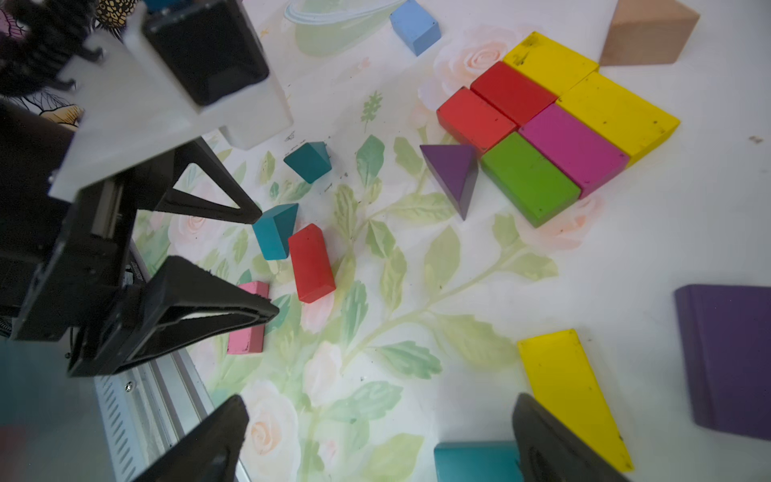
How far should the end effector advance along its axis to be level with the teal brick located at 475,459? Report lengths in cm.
Approx. 2.1cm.
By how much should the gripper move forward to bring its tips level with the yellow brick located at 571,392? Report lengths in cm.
Approx. 3.1cm.
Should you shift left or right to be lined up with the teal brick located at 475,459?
Right.
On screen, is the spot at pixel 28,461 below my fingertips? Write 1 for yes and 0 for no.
1.
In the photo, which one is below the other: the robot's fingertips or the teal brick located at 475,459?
The teal brick located at 475,459.
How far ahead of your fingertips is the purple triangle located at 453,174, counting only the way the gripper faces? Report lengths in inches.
Approx. 4.9in.
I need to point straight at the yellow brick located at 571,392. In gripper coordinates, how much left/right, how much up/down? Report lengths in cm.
Right by 9.7cm and down by 3.3cm.
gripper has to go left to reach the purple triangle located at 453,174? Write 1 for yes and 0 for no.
0
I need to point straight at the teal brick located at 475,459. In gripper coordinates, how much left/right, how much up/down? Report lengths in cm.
Right by 5.1cm and down by 6.9cm.
